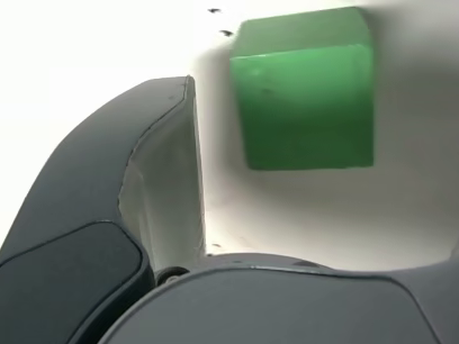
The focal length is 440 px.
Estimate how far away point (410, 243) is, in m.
0.19
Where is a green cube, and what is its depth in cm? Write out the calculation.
Position in the image: (302, 68)
Endpoints: (237, 96), (374, 85)
Span in pixels = √((374 - 237)² + (96 - 85)²) = 137 px
Real span ≈ 3.7 cm
Distance = focal length × real span / span in pixels = 440 × 3.7 / 137 = 11.9 cm
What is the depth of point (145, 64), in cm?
17.5
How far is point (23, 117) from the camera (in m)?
0.20
